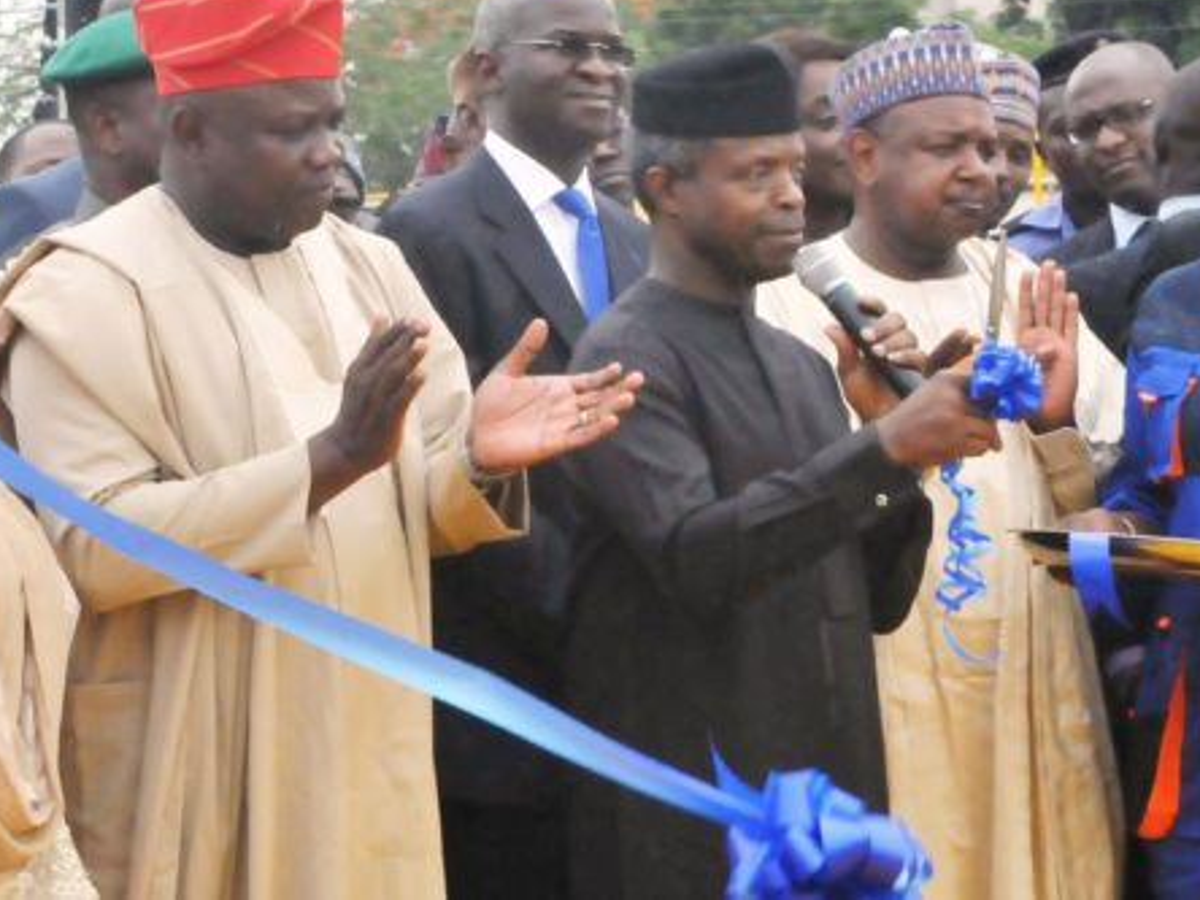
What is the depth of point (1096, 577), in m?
6.00
